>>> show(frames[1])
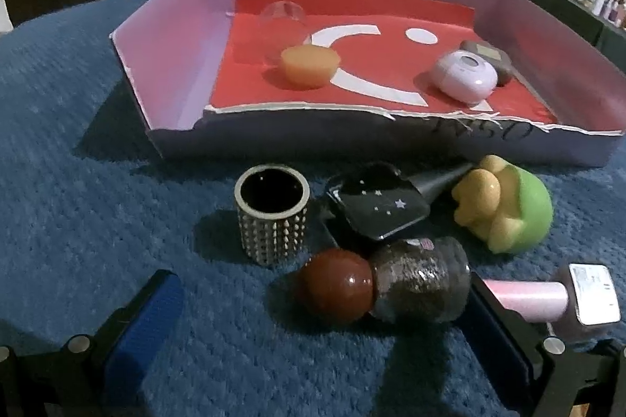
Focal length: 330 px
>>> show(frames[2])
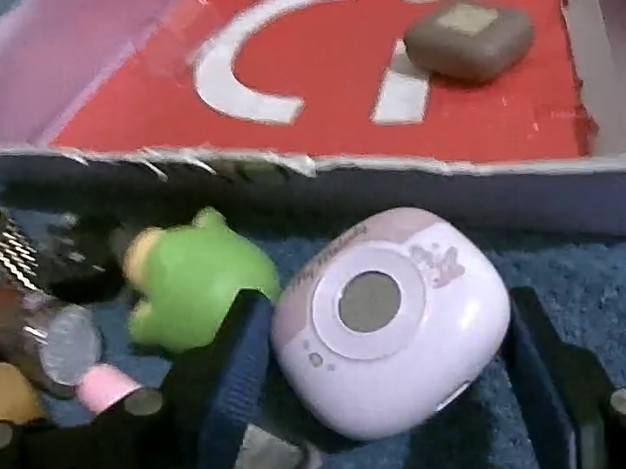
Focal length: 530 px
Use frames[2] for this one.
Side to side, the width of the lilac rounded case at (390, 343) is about 4.9cm.
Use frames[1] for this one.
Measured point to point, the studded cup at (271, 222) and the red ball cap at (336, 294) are 3.0cm apart.
